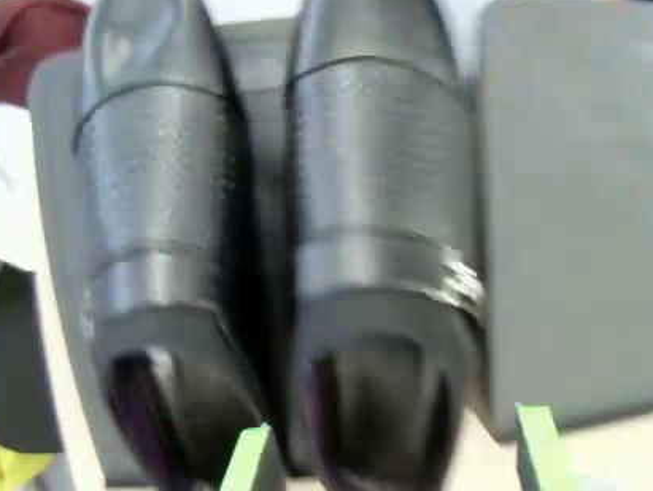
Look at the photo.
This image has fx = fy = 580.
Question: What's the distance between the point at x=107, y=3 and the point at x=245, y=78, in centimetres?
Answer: It's about 8 cm.

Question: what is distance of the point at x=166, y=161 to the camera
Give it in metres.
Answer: About 0.23 m.

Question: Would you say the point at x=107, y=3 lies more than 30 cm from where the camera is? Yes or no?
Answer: No.

